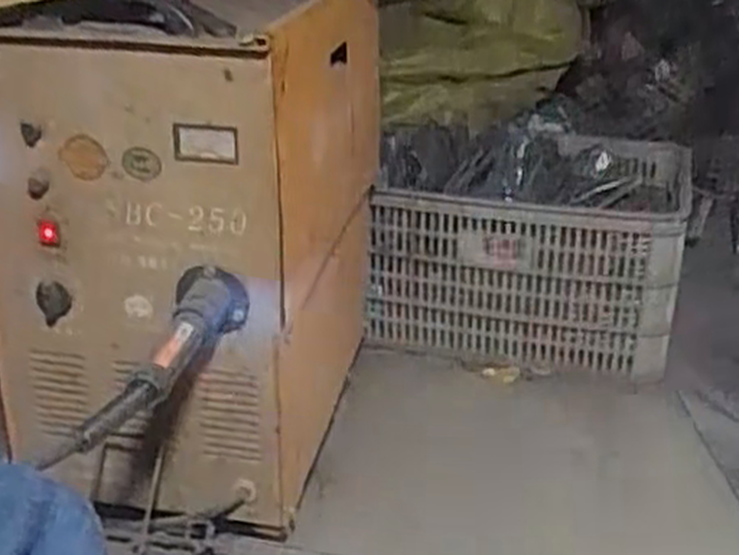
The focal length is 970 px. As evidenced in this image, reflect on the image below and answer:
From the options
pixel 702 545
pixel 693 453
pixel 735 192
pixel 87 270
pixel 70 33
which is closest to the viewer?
pixel 70 33

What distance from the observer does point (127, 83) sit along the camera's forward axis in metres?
0.967

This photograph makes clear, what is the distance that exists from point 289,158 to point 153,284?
210mm

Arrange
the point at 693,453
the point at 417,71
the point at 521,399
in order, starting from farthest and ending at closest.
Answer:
the point at 417,71
the point at 521,399
the point at 693,453

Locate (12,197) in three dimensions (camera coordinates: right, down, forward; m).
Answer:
(-0.388, -0.087, 1.044)

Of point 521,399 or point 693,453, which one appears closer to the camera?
point 693,453

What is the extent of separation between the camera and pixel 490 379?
5.658 ft

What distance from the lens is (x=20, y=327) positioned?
1.131 meters

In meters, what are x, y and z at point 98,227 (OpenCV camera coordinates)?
(-0.295, -0.054, 1.047)

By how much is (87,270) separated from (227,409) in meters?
0.233

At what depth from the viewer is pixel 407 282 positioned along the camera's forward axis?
169.6 centimetres

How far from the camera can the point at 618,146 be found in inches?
73.54

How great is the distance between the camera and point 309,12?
1.081 m

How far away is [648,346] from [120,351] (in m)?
0.961

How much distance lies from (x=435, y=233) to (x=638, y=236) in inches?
13.06

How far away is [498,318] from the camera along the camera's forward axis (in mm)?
1679

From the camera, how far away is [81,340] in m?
1.115

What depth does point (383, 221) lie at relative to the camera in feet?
5.416

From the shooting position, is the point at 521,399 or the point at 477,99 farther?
the point at 477,99

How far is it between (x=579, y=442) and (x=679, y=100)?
4.160ft

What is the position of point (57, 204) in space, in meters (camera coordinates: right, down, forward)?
(-0.339, -0.079, 1.042)

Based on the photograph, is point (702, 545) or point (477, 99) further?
point (477, 99)

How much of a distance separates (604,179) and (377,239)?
0.471 m
